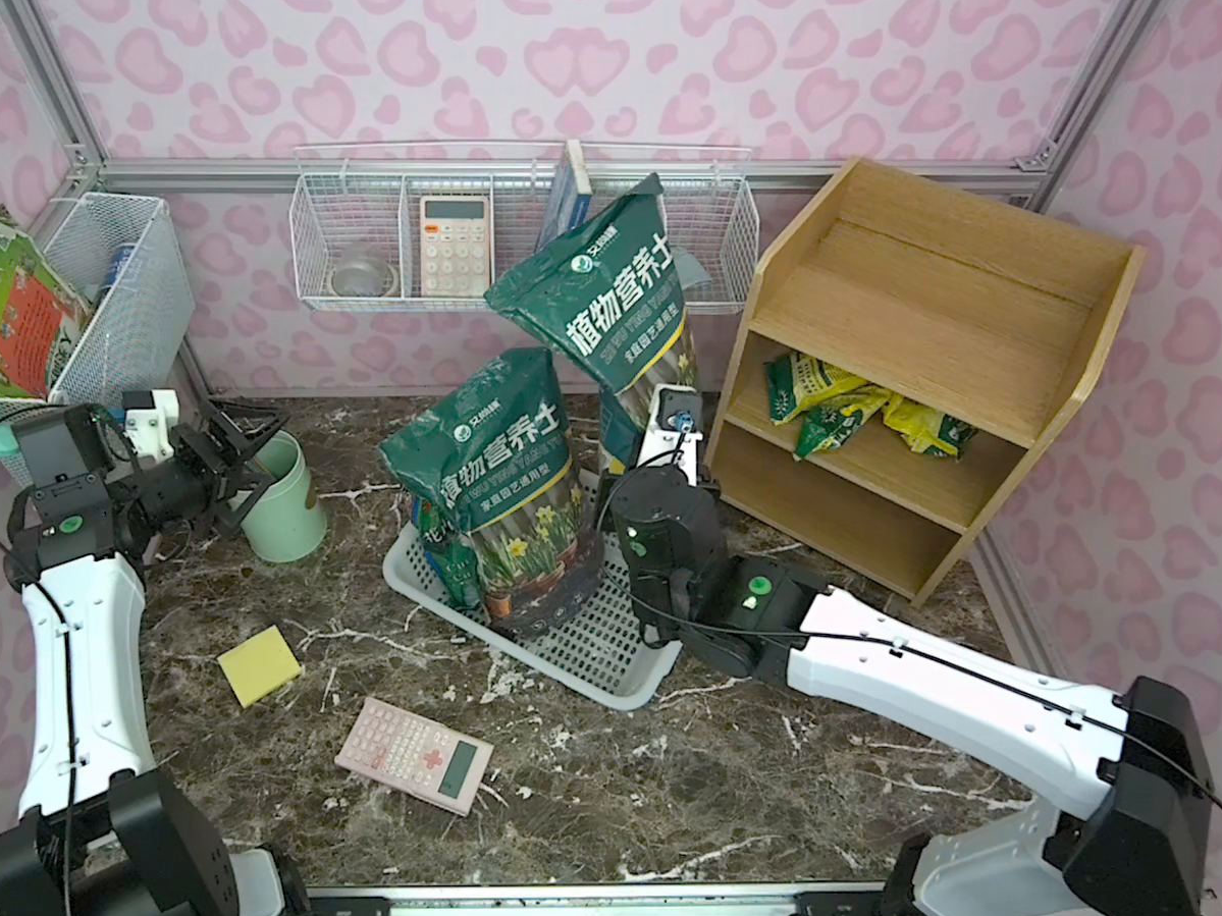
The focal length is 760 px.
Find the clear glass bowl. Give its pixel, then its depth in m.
(350, 279), 0.984 m
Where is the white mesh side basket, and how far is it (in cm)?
(138, 274), 89.0 cm
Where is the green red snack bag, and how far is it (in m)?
(9, 319), 0.744 m
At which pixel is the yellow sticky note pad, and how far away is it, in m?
(254, 669), 0.936 m
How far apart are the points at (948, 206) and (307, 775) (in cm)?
98.6
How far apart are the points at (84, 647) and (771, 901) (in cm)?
69.9
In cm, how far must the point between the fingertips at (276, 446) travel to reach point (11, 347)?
27.3
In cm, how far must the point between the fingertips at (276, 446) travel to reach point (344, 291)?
29.7
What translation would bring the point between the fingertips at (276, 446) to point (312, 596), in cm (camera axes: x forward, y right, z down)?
23.8, -3.1, 19.5
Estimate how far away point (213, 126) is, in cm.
93.5
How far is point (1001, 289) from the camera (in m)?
0.89
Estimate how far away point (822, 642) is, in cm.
50.1
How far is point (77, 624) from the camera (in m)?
0.49
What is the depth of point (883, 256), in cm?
92.8
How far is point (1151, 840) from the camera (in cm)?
39.4
